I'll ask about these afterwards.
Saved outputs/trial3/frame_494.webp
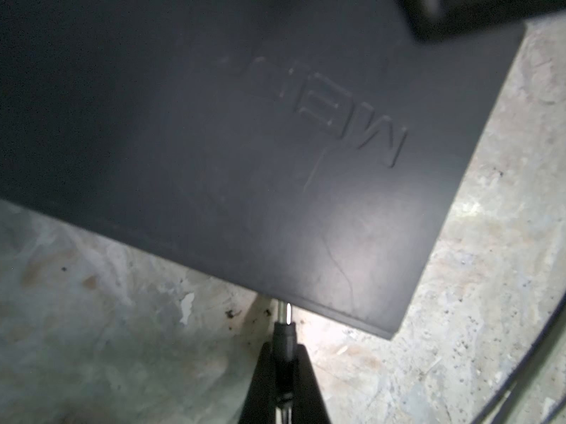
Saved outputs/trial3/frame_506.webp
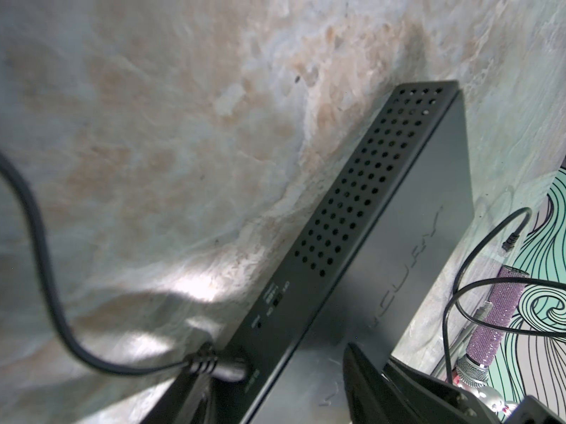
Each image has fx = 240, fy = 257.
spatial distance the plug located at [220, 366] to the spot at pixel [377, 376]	0.05 m
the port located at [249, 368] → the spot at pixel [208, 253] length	0.04 m
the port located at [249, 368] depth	0.09 m
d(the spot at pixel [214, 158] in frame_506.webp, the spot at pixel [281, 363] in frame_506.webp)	0.07 m
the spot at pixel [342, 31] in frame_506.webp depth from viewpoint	0.08 m
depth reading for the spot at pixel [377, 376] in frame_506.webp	0.07 m
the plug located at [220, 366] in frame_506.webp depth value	0.08 m
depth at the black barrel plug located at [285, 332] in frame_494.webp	0.08 m
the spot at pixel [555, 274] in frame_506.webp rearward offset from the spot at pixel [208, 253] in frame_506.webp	0.44 m
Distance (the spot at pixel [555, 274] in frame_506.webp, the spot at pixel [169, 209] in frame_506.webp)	0.78 m
